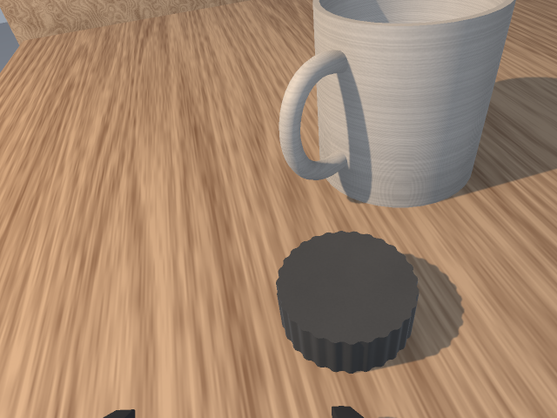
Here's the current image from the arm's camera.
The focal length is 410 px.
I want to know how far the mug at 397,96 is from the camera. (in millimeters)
Approximately 182 millimeters.
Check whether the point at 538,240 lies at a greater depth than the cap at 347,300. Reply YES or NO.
YES
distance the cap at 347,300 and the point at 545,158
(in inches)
roughly 6.6 inches
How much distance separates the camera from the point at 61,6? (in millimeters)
Roughly 520 millimeters from the viewpoint.
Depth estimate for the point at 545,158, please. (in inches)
Roughly 9.5 inches.
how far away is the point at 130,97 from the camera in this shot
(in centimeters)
The depth is 36.4 centimeters.
